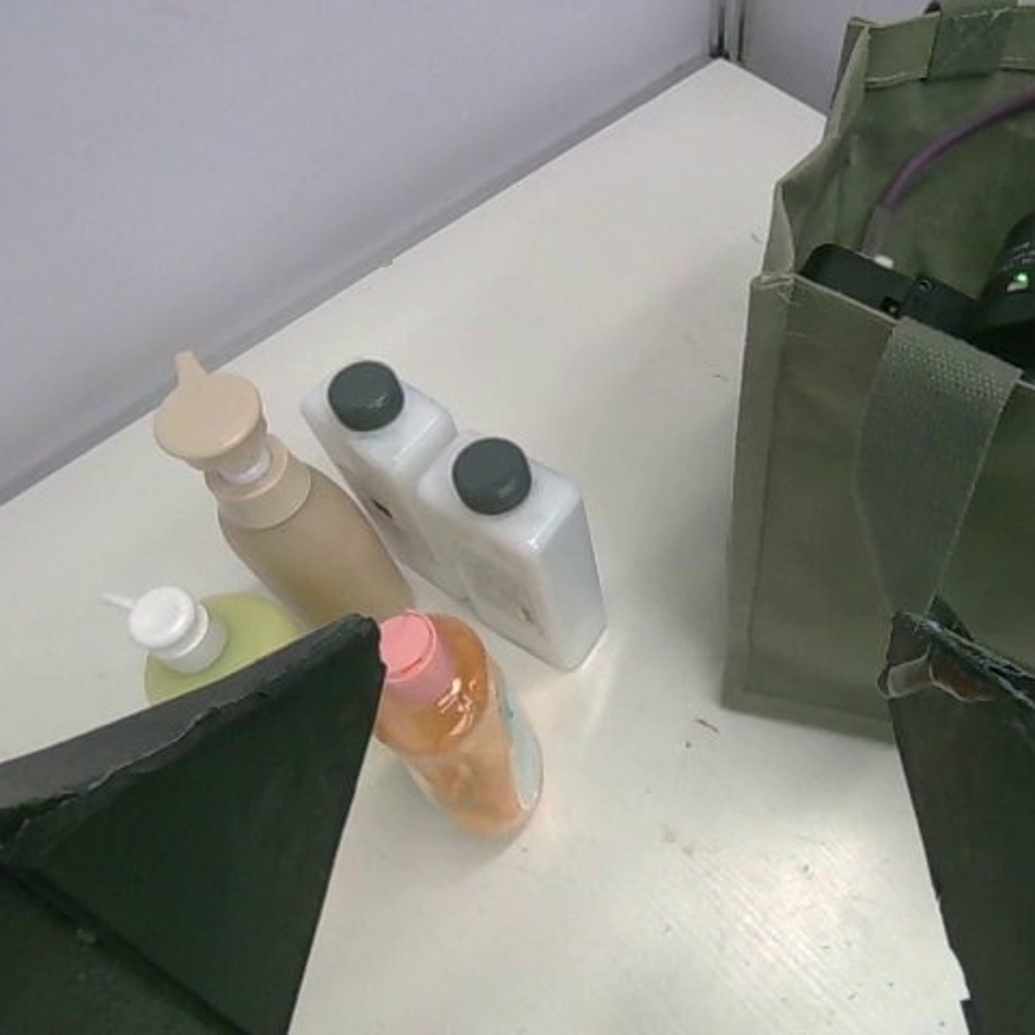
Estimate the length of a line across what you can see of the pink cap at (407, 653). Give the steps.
True size ≈ 3.7 cm
Edges: (392, 620), (430, 704)
Apparent size = √((430 - 392)² + (704 - 620)²) = 92 px
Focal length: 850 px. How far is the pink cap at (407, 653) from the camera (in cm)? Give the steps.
Depth = focal length · true size / apparent size = 850 · 3.7 / 92 = 34.2 cm
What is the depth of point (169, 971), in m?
0.08
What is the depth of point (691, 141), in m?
0.77
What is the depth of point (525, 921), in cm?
45.6
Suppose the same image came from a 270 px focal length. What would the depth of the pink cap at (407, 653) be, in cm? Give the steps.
Depth = focal length · true size / apparent size = 270 · 3.7 / 92 = 10.9 cm
